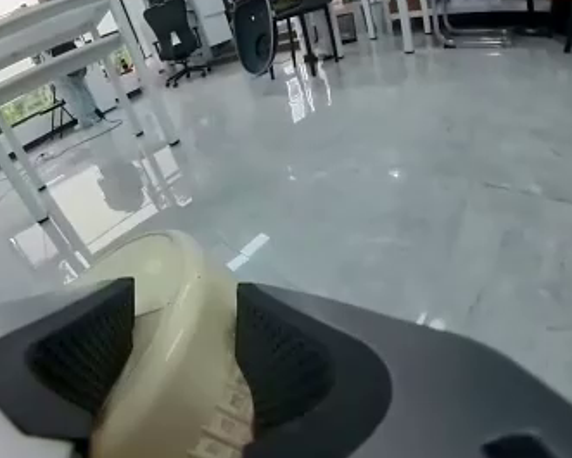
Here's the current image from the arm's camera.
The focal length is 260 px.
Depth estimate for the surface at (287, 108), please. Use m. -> Around 1.167 metres.
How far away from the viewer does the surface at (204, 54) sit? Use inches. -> Around 135.2 inches.
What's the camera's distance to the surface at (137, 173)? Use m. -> Around 0.946 metres.
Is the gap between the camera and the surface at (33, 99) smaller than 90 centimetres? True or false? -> False.
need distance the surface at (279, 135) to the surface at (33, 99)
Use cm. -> Around 396.2 centimetres.
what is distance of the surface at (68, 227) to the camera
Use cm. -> Around 71.5 centimetres.
